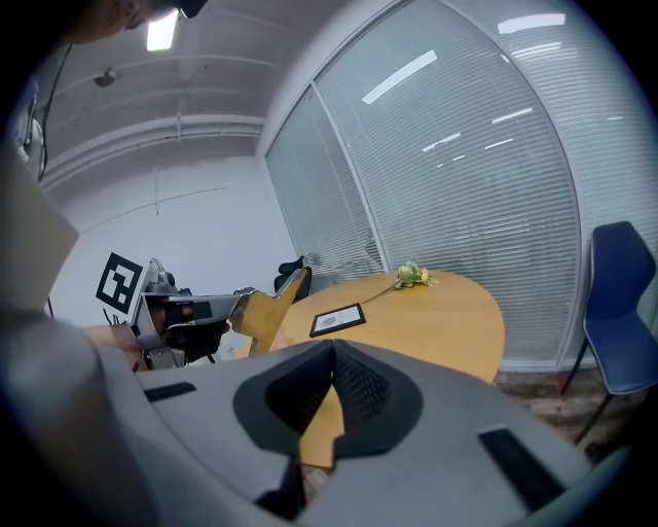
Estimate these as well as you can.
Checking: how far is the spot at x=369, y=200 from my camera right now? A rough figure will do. 93cm
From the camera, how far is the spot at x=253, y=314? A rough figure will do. 18cm
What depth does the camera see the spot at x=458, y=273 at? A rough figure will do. 68cm
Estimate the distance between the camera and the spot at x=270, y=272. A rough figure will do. 173cm
